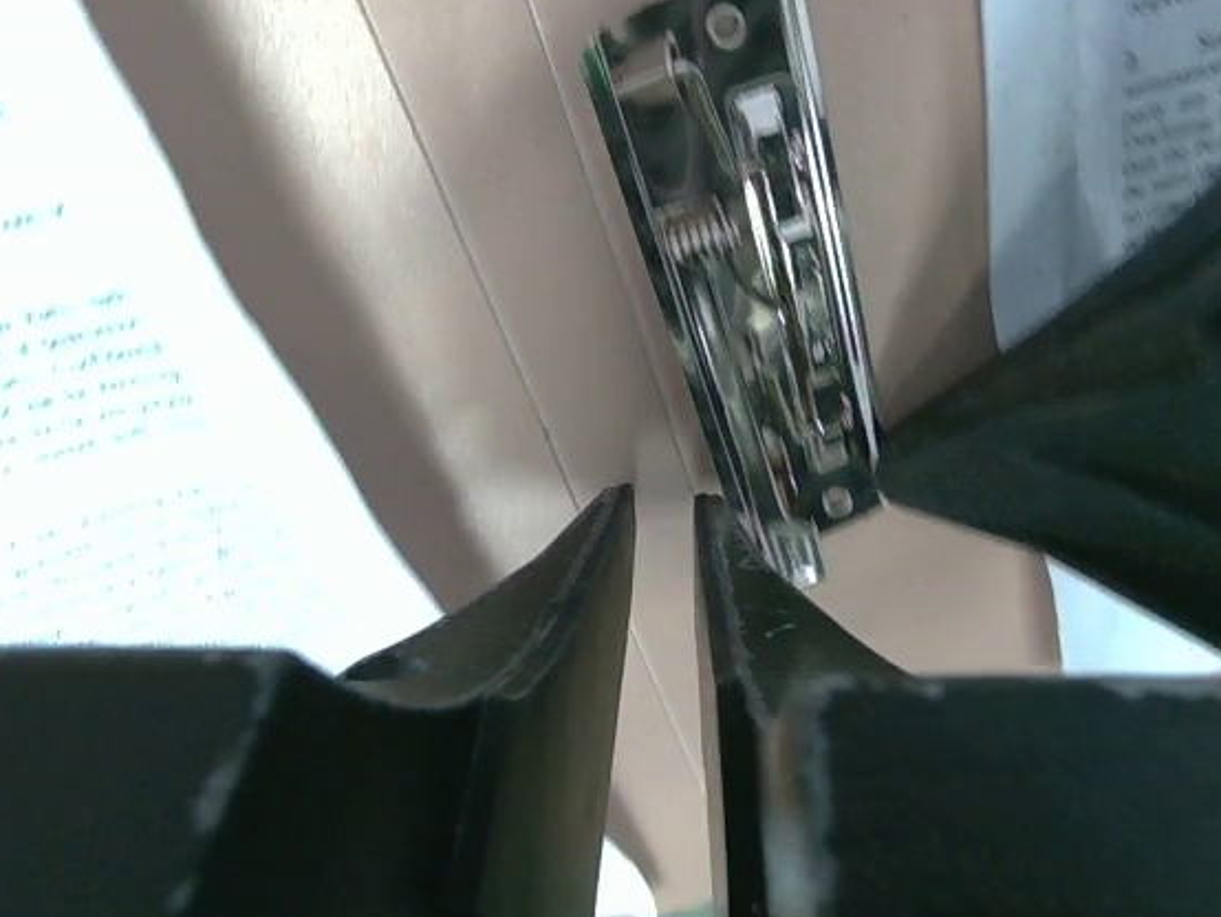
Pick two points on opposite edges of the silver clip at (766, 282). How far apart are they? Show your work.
Physical size ≈ 3.1 cm
Endpoints: (662, 305), (849, 264)
Size in the image = sqrt((849 - 662)^2 + (305 - 264)^2) = 191 px
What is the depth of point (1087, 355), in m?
0.111
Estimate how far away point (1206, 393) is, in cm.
10.3
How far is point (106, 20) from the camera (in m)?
0.107
